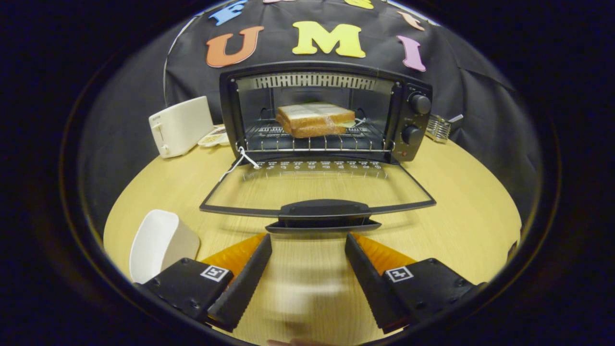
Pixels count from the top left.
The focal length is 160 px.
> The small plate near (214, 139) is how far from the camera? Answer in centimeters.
Around 35.7cm.
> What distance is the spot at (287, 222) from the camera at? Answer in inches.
Around 5.5in.
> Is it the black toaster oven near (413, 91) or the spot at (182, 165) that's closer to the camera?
The black toaster oven near (413, 91).
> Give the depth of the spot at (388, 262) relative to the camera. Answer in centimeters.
Around 8.6cm.
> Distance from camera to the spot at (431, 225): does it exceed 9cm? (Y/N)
Y.
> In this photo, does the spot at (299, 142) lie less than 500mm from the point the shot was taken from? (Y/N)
Y.
